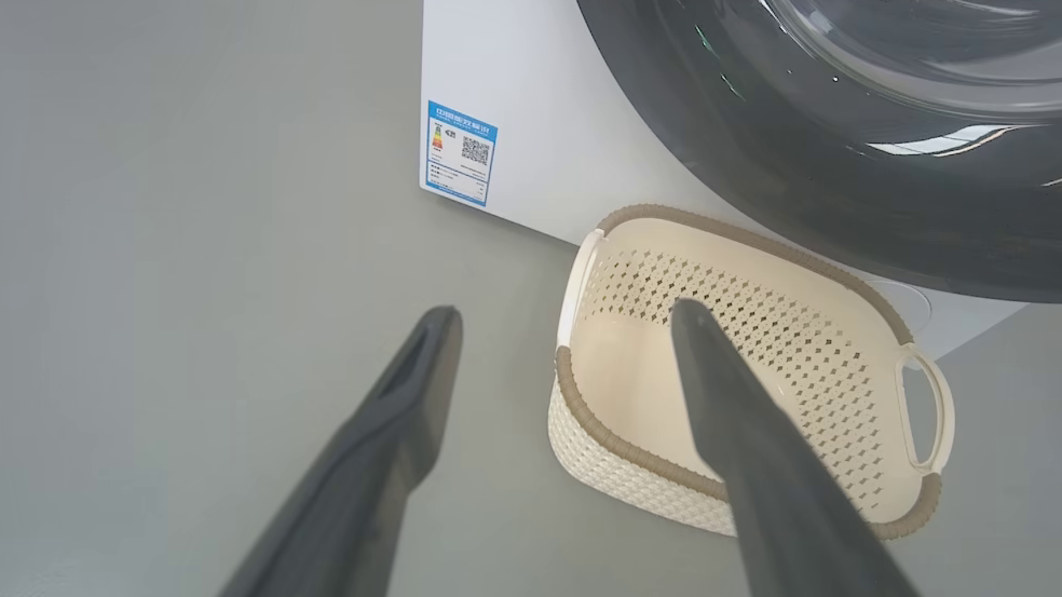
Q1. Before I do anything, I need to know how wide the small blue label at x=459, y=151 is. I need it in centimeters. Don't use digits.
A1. Six centimetres.

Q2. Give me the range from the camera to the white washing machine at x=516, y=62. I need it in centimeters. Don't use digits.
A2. Thirty-nine centimetres.

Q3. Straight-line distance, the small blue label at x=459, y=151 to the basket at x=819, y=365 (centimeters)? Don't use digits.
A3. Thirty-eight centimetres.

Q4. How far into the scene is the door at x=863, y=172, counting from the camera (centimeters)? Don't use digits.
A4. Thirty-four centimetres.

